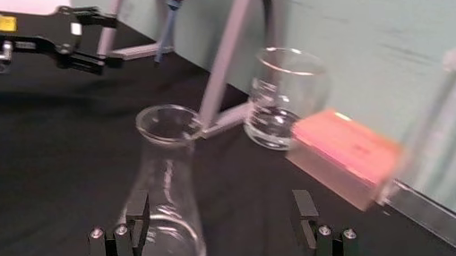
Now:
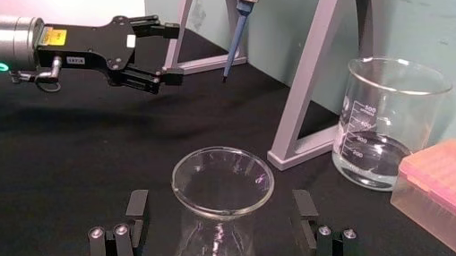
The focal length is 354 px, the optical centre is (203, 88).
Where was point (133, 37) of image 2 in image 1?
[78, 25]
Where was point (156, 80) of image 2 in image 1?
[101, 63]
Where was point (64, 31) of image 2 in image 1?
[13, 18]
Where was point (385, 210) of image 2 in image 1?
[283, 163]
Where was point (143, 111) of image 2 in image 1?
[82, 94]
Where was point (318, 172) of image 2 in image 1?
[234, 138]
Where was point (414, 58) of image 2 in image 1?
[303, 48]
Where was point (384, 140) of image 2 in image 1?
[283, 113]
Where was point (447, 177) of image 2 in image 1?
[323, 135]
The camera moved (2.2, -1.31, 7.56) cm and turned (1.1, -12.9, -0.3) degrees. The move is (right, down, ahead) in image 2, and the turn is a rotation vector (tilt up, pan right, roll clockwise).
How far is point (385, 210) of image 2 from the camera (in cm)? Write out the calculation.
In image 1: (283, 163)
Lens distortion: small
With the camera's turn undone = (283, 163) rotated by (-1.1, 12.9, 0.3) degrees = (373, 177)
Disparity in y = 177 - 210 = -33 px
Pixels from centre = 177 - 88 = 89 px
Depth = (focal length * move down - pixels from centre * move ahead) / disparity = (354 * (-1.31) - 89 * 7.56) / (-33) = (-463.74 - 672.84) / (-33) = -1136.58 / (-33) = 34.4 cm
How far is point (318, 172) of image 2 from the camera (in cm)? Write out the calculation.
In image 1: (234, 138)
Lens distortion: small
With the camera's turn undone = (234, 138) rotated by (-1.1, 12.9, 0.3) degrees = (317, 148)
Disparity in y = 148 - 172 = -24 px
Pixels from centre = 148 - 88 = 60 px
Depth = (focal length * move down - pixels from centre * move ahead) / disparity = (354 * (-1.31) - 60 * 7.56) / (-24) = (-463.74 - 453.6) / (-24) = -917.34 / (-24) = 38.2 cm
